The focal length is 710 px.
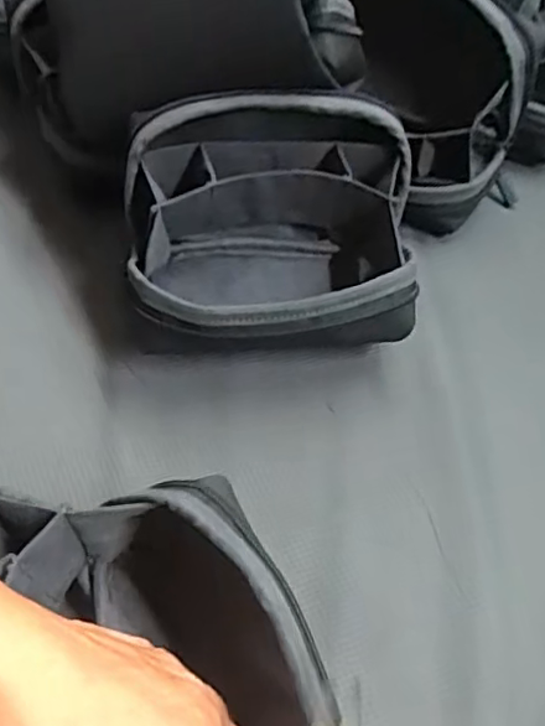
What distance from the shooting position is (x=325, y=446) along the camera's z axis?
413mm

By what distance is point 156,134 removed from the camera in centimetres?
42.0

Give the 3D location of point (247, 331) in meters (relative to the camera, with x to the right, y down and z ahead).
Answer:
(-0.015, -0.012, 0.391)

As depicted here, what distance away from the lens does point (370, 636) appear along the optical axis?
337 mm

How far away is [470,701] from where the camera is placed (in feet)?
1.043

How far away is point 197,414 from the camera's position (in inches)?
16.65

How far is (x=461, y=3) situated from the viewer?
19.32 inches

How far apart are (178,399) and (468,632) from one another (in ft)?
0.690

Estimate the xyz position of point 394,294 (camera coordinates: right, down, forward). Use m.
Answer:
(0.066, -0.033, 0.407)

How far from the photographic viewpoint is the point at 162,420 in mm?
421

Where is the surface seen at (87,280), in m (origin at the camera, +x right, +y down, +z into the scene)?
(-0.131, -0.052, 0.503)

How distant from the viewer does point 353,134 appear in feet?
1.450

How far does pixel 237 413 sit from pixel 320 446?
2.11 inches

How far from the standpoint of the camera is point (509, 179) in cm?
59.4
